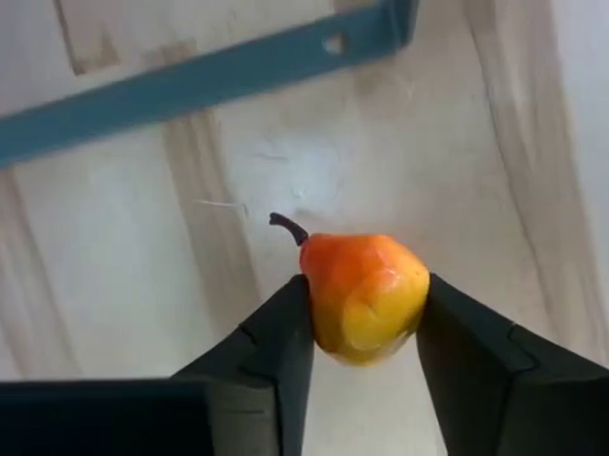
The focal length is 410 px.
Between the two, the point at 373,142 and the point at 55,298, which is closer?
the point at 373,142

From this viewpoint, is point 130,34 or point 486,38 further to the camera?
point 130,34

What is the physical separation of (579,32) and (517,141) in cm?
3.4

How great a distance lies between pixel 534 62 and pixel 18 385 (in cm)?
13.1

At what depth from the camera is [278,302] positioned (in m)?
0.09

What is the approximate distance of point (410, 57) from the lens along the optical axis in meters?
0.12

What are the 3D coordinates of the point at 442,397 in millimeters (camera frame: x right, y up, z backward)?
(29, -35, -83)

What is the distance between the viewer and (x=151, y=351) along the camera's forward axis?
14.5 cm

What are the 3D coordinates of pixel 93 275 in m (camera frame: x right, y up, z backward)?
(-0.072, -0.016, -0.147)

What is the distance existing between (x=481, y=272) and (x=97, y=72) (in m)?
0.14

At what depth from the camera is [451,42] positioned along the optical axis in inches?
4.54

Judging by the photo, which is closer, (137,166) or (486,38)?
(486,38)

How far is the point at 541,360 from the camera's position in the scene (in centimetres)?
6.0

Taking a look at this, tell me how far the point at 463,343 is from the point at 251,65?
0.10 meters

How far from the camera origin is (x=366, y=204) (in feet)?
0.41

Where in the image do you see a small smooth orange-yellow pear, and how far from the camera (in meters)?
(363,294), 0.091 meters

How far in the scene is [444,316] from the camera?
0.265 feet

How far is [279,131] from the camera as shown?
0.13 m
